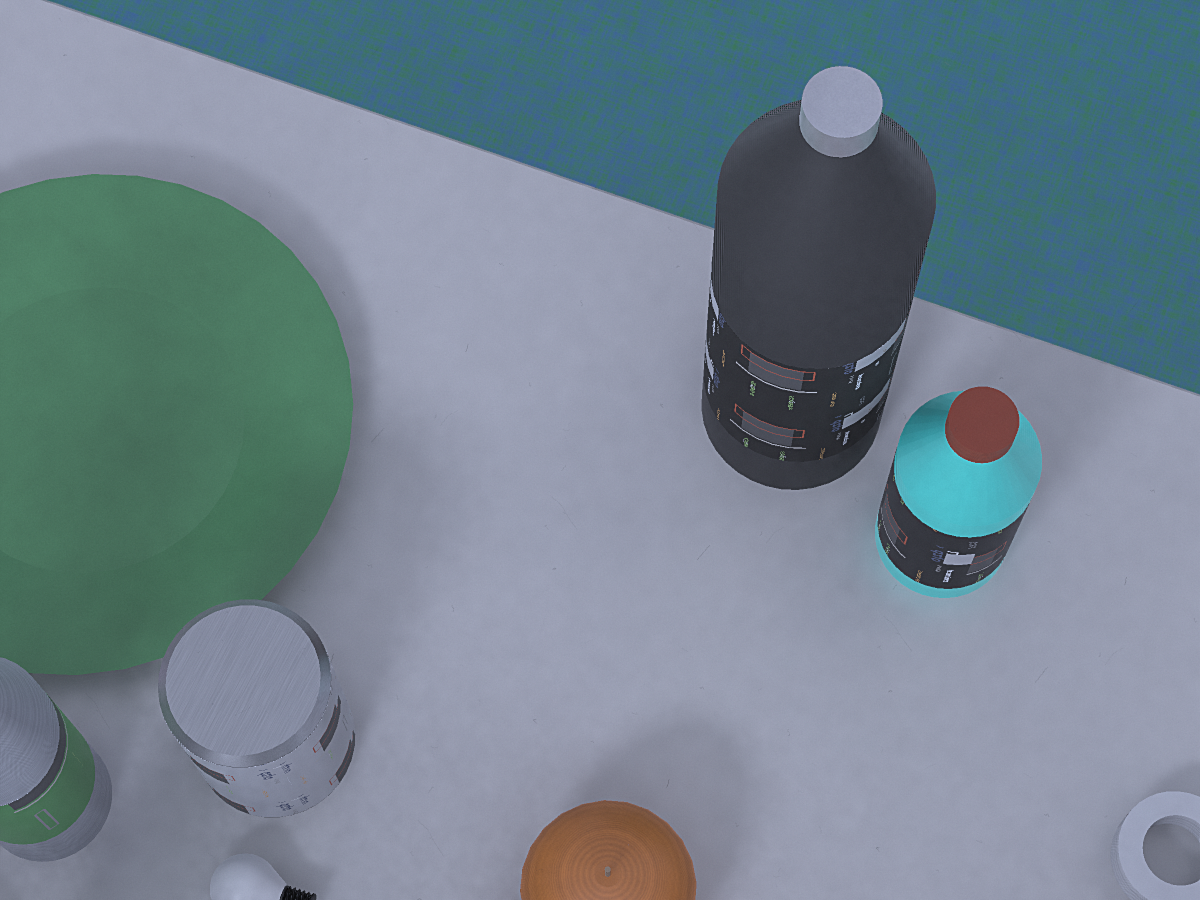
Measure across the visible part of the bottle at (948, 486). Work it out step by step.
Real size ≈ 6.1 cm
Edges: (892, 462), (1021, 519)
Size in pixels = √((1021 - 892)² + (519 - 462)²) = 141 px
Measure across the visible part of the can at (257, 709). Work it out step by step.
Real size ≈ 7.1 cm
Edges: (182, 747), (334, 671)
Size in pixels = √((334 - 182)² + (747 - 671)²) = 170 px
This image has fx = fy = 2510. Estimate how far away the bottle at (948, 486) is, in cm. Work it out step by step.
Distance from the camera = focal length · real size / size in pixels = 2510 · 6.1 / 141 = 108.6 cm
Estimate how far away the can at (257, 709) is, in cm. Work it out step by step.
Distance from the camera = focal length · real size / size in pixels = 2510 · 7.1 / 170 = 104.8 cm
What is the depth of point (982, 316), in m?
1.93
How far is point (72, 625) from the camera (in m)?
1.18
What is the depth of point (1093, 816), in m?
1.16
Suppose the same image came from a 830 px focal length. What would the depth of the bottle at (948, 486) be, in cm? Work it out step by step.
Distance from the camera = focal length · real size / size in pixels = 830 · 6.1 / 141 = 35.9 cm
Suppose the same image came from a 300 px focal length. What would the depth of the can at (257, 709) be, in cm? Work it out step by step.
Distance from the camera = focal length · real size / size in pixels = 300 · 7.1 / 170 = 12.5 cm
